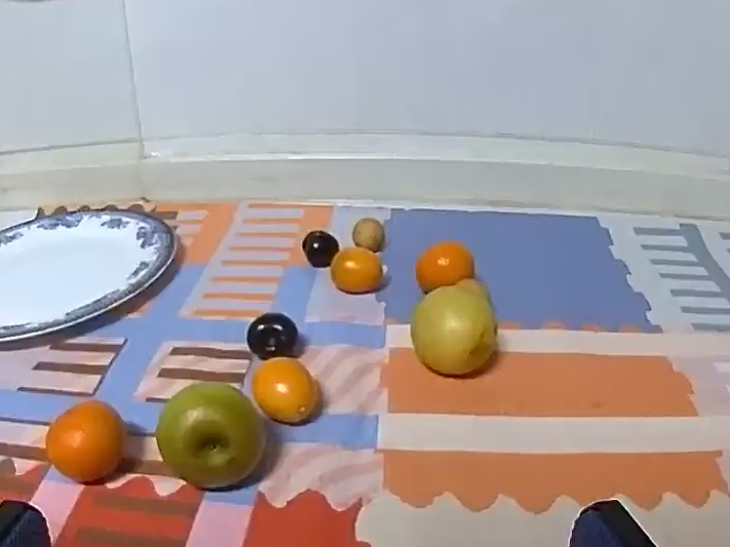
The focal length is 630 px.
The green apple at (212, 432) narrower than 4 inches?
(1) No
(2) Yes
2
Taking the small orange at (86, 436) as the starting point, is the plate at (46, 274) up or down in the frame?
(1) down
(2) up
2
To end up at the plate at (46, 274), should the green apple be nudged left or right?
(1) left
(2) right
1
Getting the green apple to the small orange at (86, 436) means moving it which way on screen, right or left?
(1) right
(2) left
2
